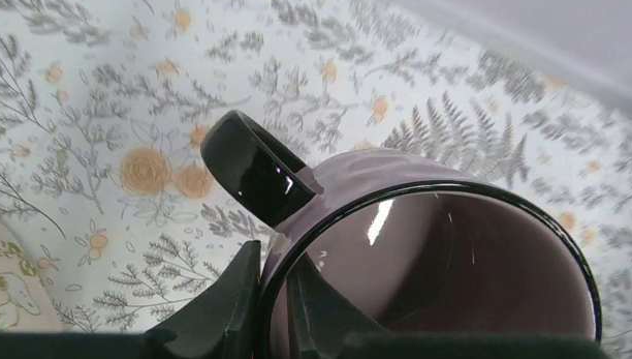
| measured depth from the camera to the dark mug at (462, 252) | 6.3 in |
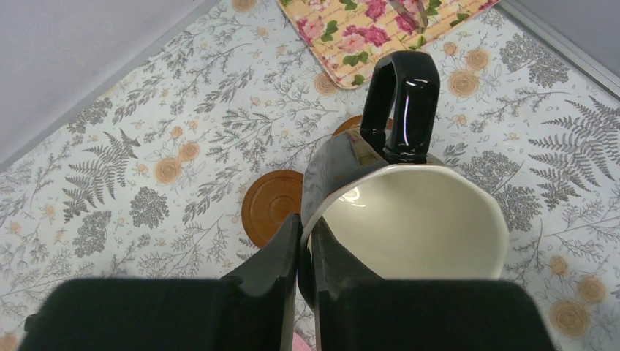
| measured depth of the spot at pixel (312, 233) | 4.5 in |
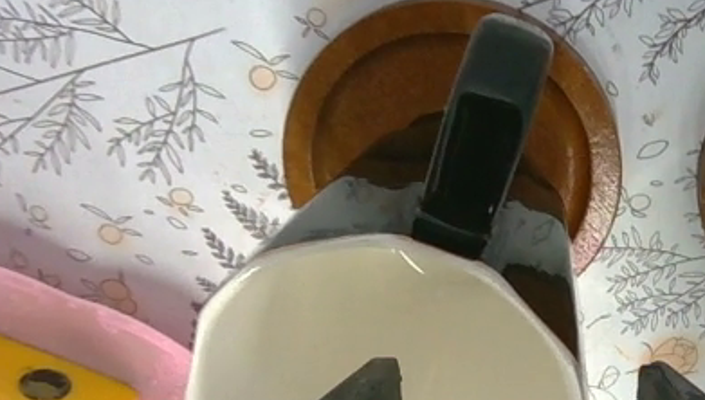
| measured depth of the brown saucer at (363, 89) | 9.9 in |
